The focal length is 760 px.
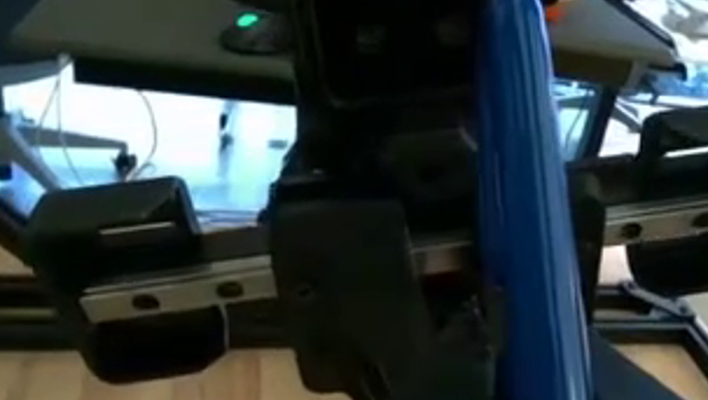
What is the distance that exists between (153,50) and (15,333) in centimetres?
38.4

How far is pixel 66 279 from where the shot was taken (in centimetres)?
17.9

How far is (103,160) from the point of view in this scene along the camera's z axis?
7.994ft

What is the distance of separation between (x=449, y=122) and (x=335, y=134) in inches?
1.09

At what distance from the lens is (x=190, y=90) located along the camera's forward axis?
89.6 centimetres

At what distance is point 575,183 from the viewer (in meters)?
0.178

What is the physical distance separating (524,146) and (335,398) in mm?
521

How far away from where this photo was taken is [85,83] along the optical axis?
89.5cm

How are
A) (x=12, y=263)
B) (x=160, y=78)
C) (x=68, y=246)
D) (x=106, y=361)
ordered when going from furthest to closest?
(x=160, y=78), (x=12, y=263), (x=106, y=361), (x=68, y=246)

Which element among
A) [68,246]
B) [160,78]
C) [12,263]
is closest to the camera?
[68,246]

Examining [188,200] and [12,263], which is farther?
[12,263]

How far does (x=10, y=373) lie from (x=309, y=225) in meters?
0.495

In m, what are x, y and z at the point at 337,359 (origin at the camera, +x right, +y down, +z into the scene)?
(-0.003, 0.036, 0.170)

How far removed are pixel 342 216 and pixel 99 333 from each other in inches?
2.82

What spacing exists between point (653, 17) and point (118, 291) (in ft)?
7.278

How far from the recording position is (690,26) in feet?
6.682

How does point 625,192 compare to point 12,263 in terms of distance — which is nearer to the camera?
point 625,192

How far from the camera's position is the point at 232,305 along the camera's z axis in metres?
0.190

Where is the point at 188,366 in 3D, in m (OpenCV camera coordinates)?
(-0.043, 0.044, 0.204)

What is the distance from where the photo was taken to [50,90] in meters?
2.451

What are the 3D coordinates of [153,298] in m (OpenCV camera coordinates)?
(-0.046, 0.023, 0.185)

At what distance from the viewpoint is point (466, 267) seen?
178 mm

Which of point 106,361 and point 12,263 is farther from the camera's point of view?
point 12,263
